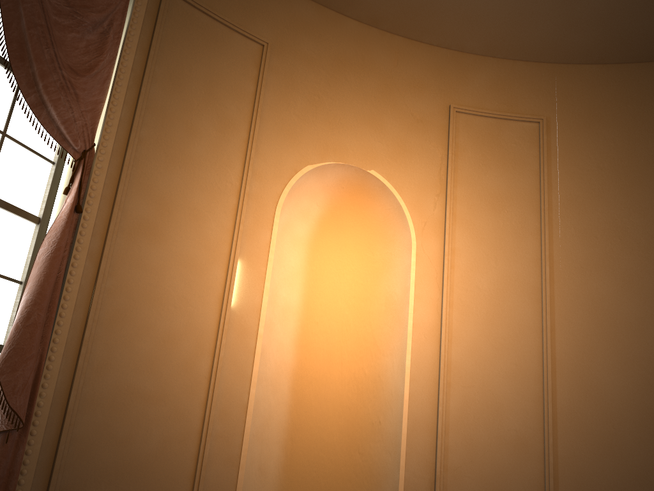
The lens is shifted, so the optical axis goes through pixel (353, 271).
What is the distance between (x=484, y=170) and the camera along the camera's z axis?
3951 millimetres

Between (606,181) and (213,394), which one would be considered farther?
(606,181)

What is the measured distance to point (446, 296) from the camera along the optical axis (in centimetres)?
362

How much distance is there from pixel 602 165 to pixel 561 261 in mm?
789

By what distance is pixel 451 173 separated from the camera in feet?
12.7

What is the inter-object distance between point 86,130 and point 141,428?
1448 mm

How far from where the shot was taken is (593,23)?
3.84 m

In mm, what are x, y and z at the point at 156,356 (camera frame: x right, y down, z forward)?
(-967, 417, 2788)

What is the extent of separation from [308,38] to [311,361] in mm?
2145

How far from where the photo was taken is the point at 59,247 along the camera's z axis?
2.47 meters

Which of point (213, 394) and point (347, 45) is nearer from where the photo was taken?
point (213, 394)

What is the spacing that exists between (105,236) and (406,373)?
6.06ft

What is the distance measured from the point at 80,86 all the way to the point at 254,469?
2.24 meters

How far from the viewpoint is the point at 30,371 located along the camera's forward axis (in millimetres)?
2308

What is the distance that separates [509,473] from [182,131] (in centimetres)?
272

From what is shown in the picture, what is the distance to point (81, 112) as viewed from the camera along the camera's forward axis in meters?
2.72

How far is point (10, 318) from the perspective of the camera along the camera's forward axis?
2578 millimetres

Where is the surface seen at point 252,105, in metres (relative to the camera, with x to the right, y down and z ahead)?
(-0.61, -1.00, 3.42)

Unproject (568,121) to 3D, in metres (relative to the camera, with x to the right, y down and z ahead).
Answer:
(1.55, -1.08, 4.09)

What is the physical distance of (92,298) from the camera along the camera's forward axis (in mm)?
2622

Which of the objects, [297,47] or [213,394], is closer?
[213,394]

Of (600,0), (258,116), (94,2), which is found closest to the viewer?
(94,2)

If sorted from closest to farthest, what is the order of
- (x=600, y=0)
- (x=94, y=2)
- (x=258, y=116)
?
1. (x=94, y=2)
2. (x=258, y=116)
3. (x=600, y=0)
